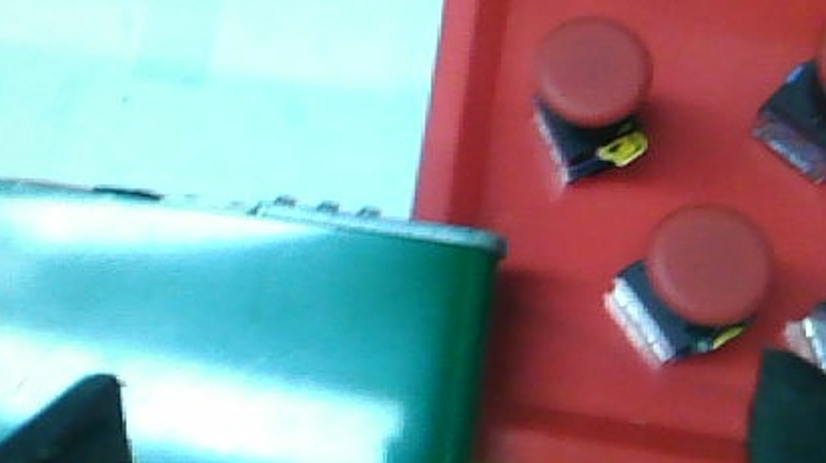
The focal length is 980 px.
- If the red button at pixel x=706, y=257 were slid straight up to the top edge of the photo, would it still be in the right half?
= yes
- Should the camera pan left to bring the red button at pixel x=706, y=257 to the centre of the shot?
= no
